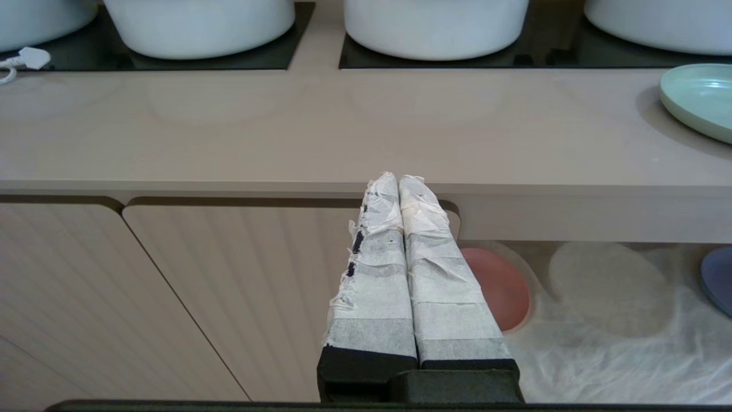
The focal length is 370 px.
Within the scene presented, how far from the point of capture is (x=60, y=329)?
66.5cm

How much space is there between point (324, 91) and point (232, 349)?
0.491 metres

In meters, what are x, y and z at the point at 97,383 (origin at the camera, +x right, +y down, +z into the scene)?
(-0.632, 0.411, 0.860)

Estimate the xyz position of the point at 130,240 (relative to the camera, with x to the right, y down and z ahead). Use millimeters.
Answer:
(-304, 41, 474)

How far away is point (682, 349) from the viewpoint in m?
0.697

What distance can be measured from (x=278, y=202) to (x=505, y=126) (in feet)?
0.949

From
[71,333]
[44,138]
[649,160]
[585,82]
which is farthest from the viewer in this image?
[71,333]

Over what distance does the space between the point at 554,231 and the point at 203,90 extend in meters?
0.518

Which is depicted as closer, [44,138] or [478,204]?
[478,204]

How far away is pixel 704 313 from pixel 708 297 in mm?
39

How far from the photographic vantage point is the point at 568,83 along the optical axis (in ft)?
1.762

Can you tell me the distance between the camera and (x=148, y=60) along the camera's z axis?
630mm

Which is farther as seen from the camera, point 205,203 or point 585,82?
point 585,82

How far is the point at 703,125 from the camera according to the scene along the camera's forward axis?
416 mm

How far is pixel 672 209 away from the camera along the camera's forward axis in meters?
0.403

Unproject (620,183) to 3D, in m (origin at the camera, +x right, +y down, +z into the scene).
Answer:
(0.258, -0.025, 0.377)

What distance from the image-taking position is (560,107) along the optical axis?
1.605ft

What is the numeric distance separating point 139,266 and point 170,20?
1.224ft

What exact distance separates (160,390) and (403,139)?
85.1 centimetres

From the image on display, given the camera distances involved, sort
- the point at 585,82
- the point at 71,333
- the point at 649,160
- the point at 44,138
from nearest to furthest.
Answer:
the point at 649,160, the point at 44,138, the point at 585,82, the point at 71,333

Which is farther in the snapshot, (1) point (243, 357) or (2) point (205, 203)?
(1) point (243, 357)

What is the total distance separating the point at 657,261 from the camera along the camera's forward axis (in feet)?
2.642

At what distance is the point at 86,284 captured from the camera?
0.556 metres
